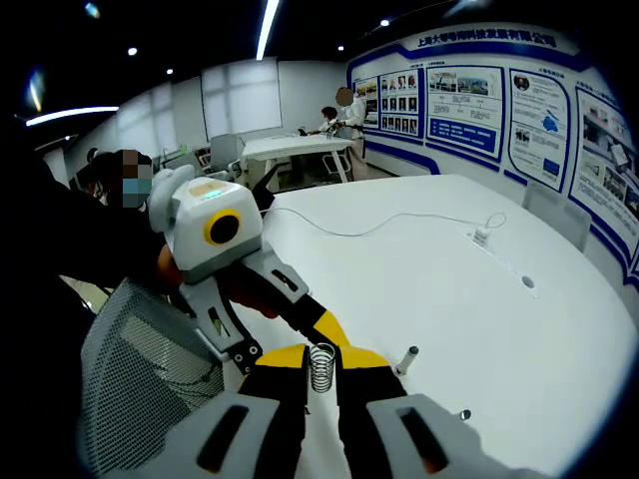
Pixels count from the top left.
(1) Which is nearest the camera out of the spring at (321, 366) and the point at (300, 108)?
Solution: The spring at (321, 366)
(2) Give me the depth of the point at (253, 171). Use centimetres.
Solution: 248.6 cm
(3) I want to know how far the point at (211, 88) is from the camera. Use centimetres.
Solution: 284.8 cm
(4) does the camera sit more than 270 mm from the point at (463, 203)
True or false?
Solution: True
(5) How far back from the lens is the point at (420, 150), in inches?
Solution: 102.1 in
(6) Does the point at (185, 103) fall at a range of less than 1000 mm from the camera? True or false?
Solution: False
